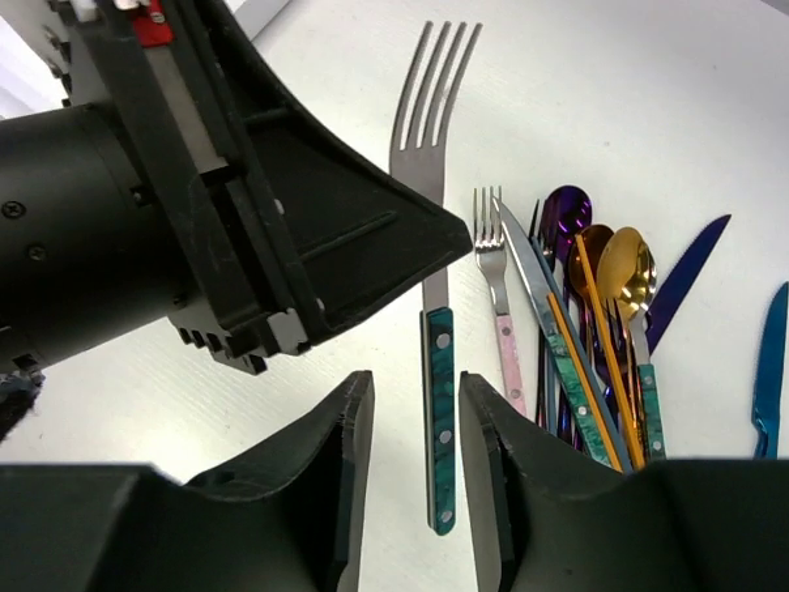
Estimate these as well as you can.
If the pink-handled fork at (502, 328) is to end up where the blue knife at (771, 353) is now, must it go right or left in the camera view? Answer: Right
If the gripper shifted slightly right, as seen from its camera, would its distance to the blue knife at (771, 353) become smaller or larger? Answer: Smaller
